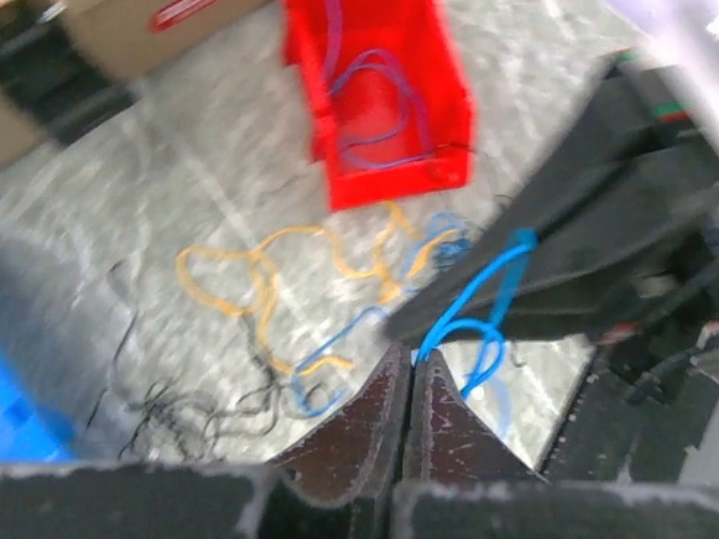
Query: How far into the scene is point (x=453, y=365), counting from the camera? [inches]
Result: 20.0 in
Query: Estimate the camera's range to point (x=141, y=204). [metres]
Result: 0.501 m
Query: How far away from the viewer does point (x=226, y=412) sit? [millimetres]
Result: 472 mm
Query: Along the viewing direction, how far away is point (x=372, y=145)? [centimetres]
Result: 54.3 cm
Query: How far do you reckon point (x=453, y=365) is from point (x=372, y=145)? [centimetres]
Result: 19.7 cm
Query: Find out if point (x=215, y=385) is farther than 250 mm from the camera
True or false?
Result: true
